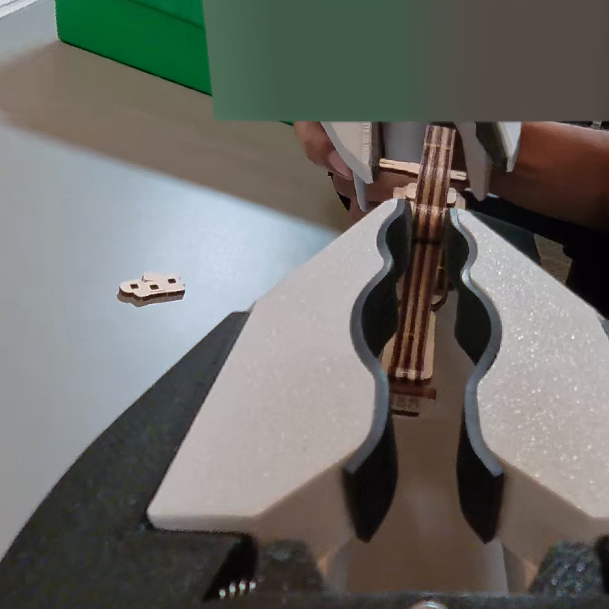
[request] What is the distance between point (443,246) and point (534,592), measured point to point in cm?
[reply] around 9.7 centimeters
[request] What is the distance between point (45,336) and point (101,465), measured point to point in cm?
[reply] around 18.5 centimeters
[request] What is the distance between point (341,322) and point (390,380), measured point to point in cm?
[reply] around 4.3 centimeters
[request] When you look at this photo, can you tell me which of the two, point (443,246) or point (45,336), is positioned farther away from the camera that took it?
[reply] point (45,336)
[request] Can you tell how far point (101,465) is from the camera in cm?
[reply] around 8.0 centimeters
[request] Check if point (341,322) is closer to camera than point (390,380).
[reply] yes
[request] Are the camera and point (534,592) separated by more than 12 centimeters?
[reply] no
